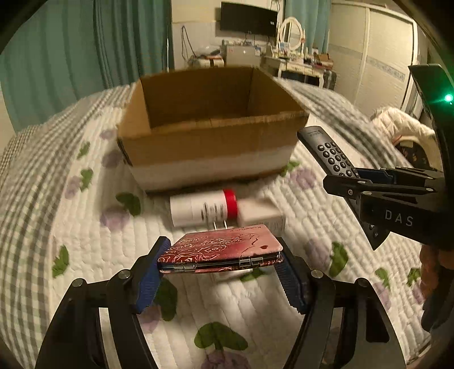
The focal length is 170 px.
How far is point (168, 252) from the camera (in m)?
0.10
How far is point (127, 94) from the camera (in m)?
0.42
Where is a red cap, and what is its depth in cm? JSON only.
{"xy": [230, 199], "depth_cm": 20.0}
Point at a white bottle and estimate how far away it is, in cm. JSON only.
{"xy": [193, 209], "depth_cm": 19.1}
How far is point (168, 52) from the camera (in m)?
1.51
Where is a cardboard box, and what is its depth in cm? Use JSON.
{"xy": [191, 127], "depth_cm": 15.1}
